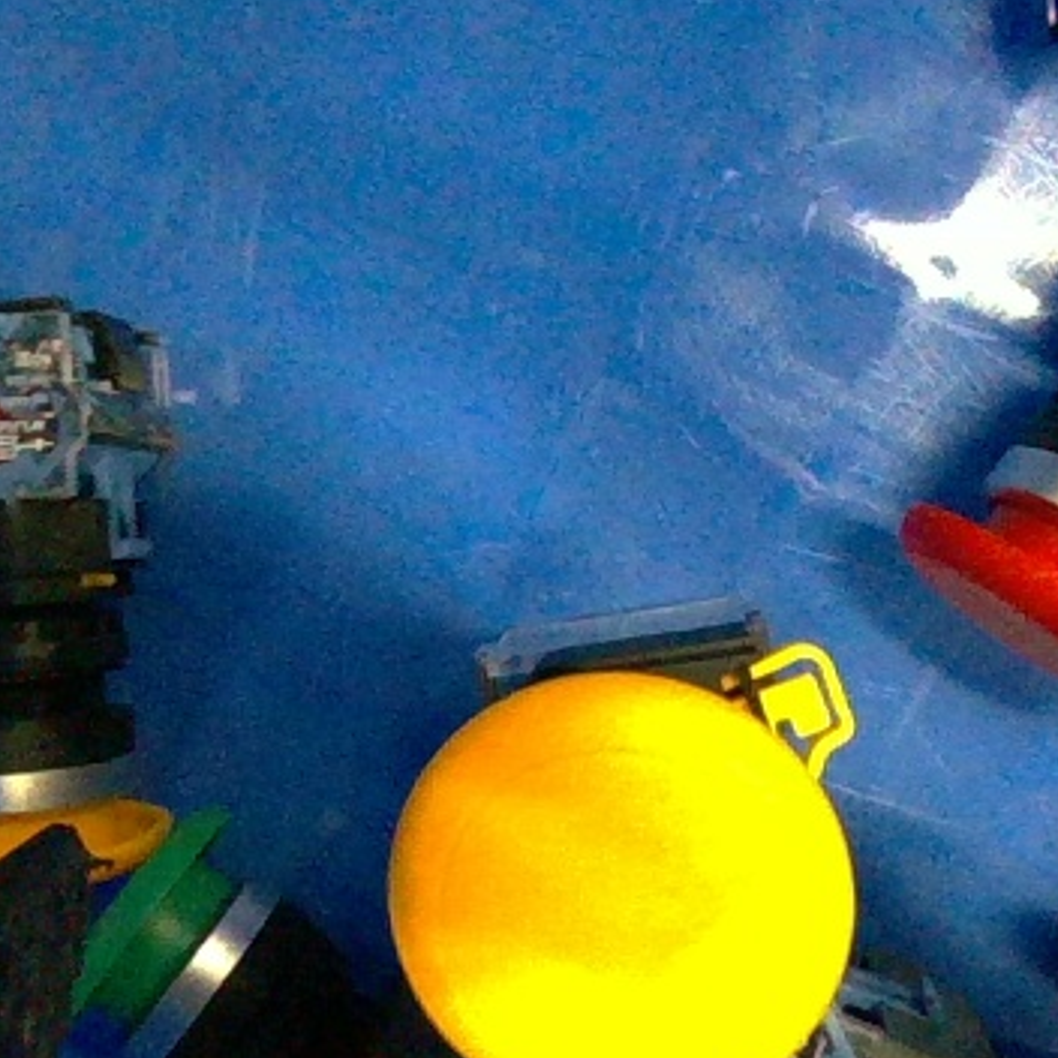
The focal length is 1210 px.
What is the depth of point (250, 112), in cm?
17.1
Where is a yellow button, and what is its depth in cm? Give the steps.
Pixel: (623, 870)
Edges: (463, 1055), (778, 741)
Apparent size = sqrt((778 - 463)**2 + (1055 - 741)**2) = 445 px
Real size ~ 3.7 cm
Distance from the camera = focal length * real size / apparent size = 1210 * 3.7 / 445 = 10.1 cm
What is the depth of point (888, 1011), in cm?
14.5
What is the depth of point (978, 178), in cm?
15.4
